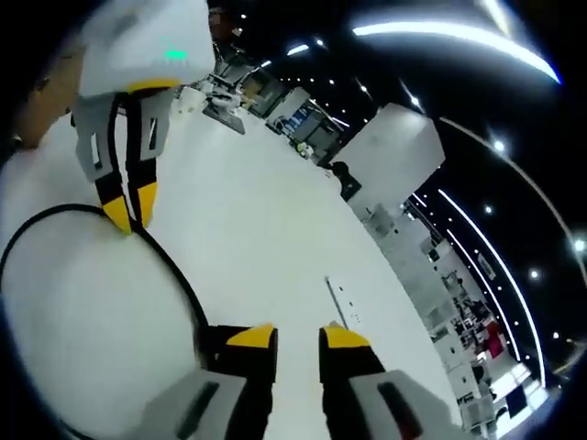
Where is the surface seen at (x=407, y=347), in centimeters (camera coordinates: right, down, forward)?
(28.2, 29.2, 36.6)

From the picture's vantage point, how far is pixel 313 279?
306 mm

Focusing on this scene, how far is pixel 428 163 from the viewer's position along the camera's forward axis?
8.408 ft

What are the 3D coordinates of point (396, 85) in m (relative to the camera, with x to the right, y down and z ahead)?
(1.677, -2.462, 2.193)

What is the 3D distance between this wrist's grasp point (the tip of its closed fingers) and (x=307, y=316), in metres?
0.118

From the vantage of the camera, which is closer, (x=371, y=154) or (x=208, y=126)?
(x=208, y=126)

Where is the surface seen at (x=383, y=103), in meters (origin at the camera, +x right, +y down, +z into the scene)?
(1.722, -2.555, 2.882)

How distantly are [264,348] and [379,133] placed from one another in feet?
11.399

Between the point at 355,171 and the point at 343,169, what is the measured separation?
590 millimetres

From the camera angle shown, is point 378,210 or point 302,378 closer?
point 302,378

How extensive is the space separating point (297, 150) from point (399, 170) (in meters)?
2.065

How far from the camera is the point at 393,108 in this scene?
2.630m

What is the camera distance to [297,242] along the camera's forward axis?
0.356 meters

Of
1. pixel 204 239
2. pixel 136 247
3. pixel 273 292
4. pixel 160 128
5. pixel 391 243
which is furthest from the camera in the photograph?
pixel 391 243

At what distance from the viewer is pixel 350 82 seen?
306.9 cm

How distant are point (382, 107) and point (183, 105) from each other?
4020mm

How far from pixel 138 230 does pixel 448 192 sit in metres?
5.342

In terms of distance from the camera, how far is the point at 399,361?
0.296m

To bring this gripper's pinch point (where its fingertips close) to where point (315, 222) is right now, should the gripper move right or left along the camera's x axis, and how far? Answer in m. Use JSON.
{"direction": "right", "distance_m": 0.041}

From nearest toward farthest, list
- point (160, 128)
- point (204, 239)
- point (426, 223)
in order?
point (160, 128), point (204, 239), point (426, 223)

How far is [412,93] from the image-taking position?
2.056 m

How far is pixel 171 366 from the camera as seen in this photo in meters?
0.091

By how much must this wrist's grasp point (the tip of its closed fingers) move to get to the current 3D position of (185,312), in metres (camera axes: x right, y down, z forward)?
(-0.103, 0.011, 0.005)

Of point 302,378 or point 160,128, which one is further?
point 302,378

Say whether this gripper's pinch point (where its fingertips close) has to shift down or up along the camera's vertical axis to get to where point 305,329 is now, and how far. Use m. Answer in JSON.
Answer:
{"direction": "down", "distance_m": 0.062}

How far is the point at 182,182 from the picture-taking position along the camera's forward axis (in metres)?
0.237

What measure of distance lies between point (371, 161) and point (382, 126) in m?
0.738
